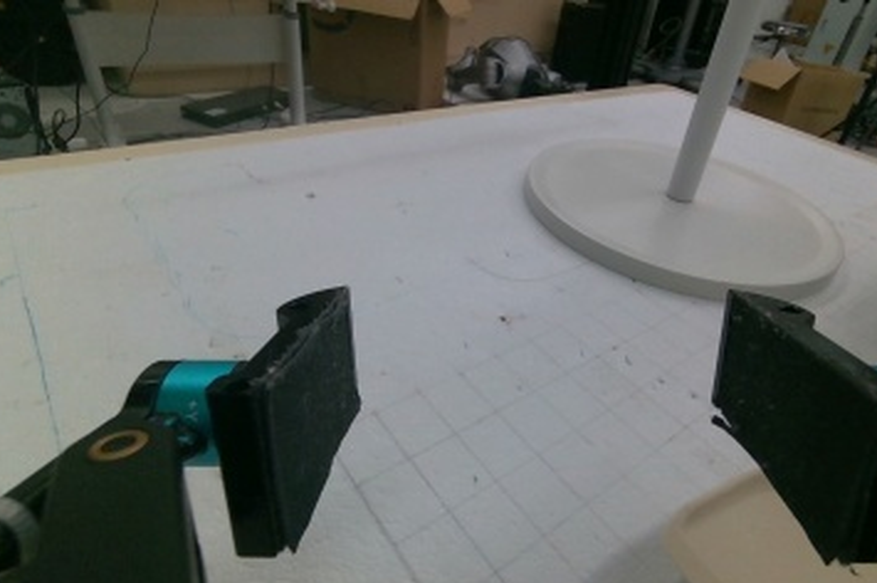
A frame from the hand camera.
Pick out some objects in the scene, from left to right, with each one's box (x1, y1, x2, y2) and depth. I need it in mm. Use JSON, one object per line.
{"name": "cardboard box", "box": [89, 0, 287, 96], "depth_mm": 2164}
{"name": "black electronic device", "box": [180, 86, 289, 128], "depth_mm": 2064}
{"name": "cardboard box", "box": [309, 0, 469, 111], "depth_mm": 2213}
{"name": "white round stand", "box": [526, 141, 842, 299], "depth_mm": 346}
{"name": "cardboard box", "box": [741, 57, 865, 136], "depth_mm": 2590}

